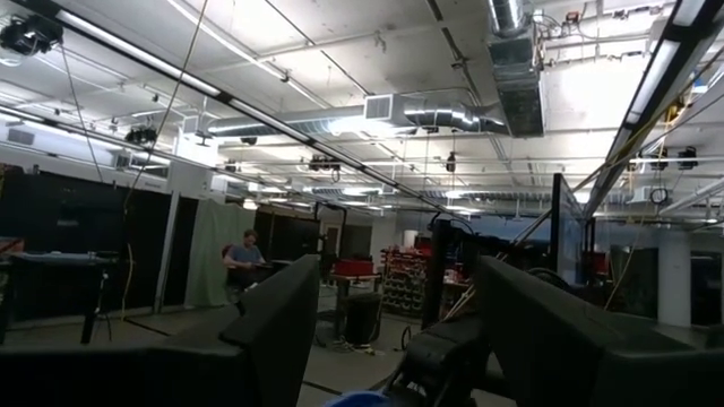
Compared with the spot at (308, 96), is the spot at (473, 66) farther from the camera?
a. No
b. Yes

a.

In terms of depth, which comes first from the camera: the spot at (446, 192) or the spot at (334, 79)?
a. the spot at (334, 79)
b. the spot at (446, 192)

a.

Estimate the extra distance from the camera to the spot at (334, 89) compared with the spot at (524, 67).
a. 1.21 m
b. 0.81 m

a.

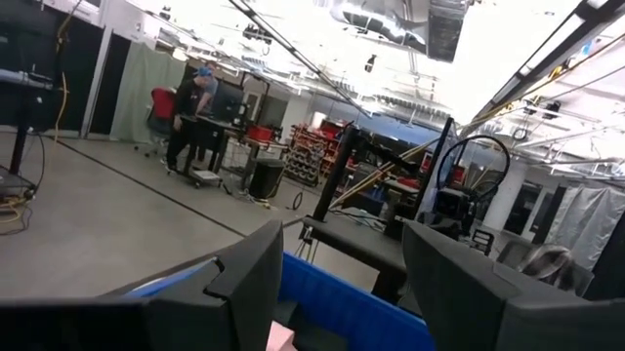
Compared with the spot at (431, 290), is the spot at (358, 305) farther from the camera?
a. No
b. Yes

b.

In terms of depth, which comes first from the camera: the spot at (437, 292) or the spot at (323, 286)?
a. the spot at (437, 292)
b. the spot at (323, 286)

a.

